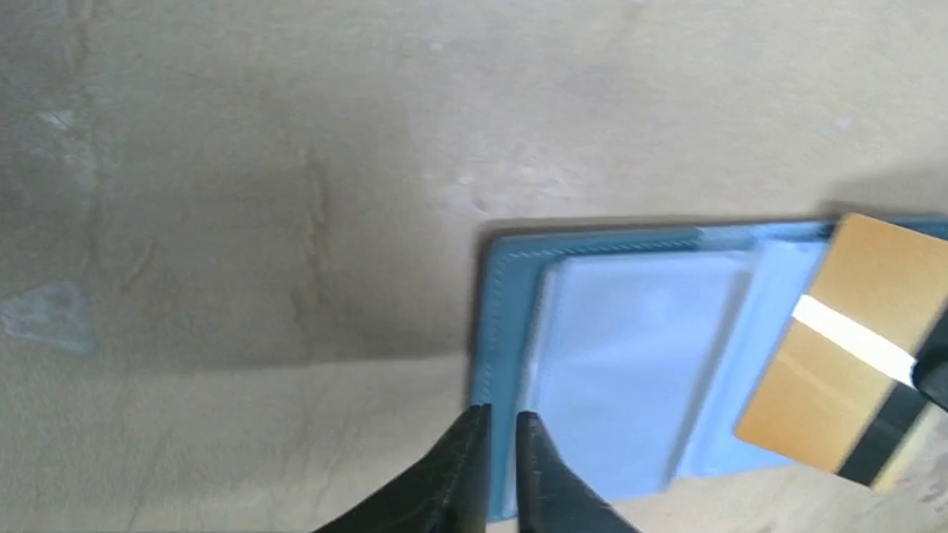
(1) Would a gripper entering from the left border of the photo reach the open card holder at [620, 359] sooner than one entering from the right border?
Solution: no
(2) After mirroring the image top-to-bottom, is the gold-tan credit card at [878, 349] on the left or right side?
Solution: right
